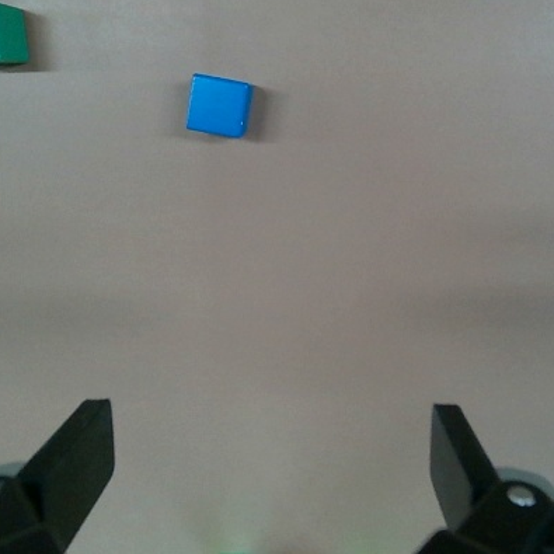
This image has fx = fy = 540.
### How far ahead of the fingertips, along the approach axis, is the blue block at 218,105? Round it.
33cm.

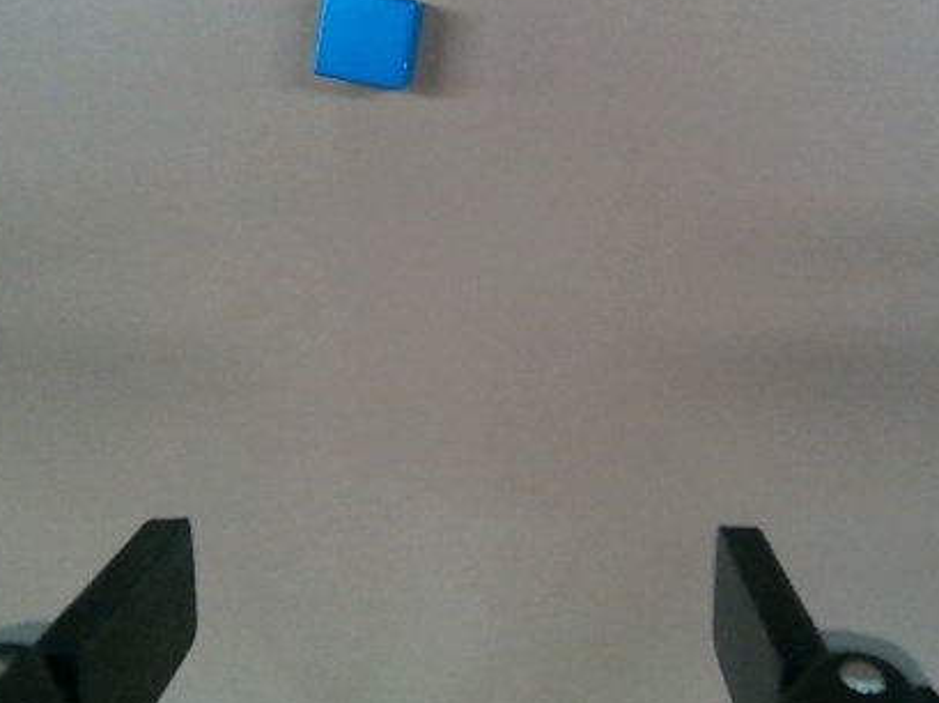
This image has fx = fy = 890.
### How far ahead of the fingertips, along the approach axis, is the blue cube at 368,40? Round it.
33cm.

